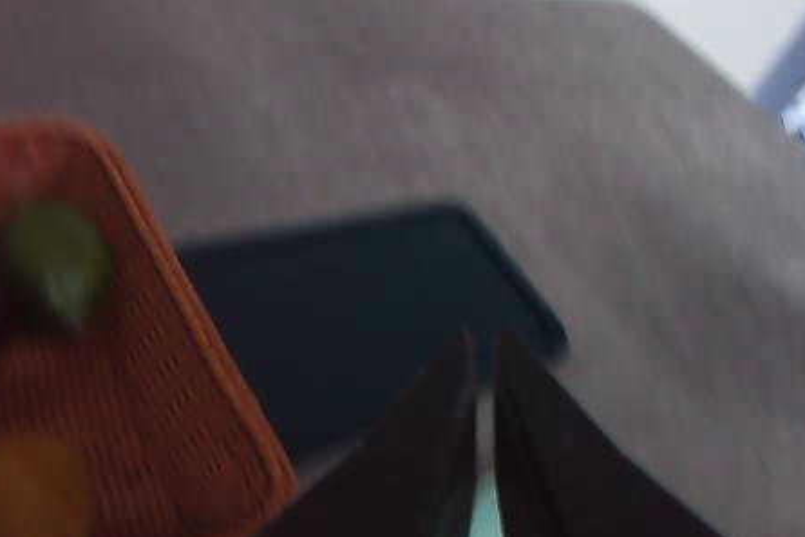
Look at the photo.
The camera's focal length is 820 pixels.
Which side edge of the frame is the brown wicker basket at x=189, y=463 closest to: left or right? Left
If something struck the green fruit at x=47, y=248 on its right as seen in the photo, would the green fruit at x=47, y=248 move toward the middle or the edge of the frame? The edge
